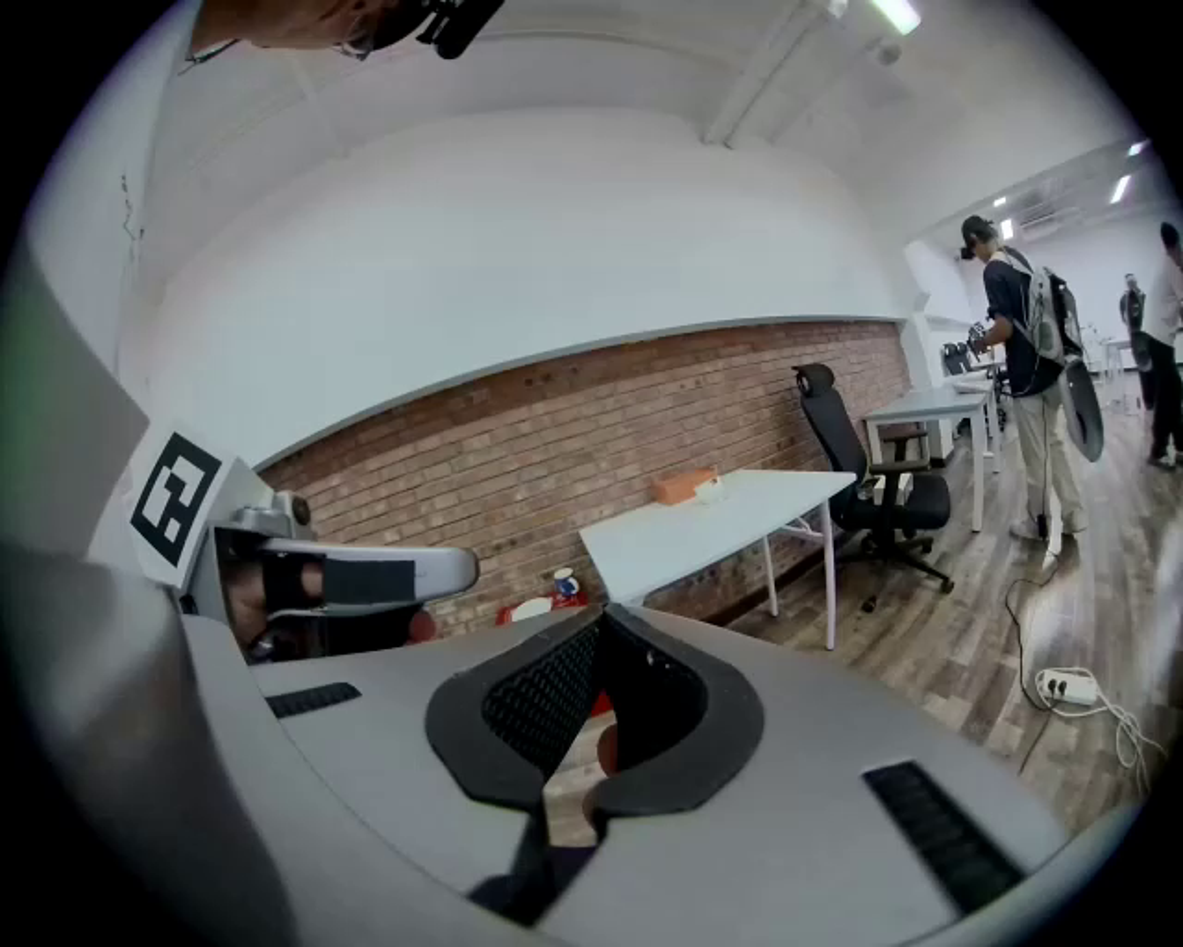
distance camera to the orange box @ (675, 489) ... 104.3 cm
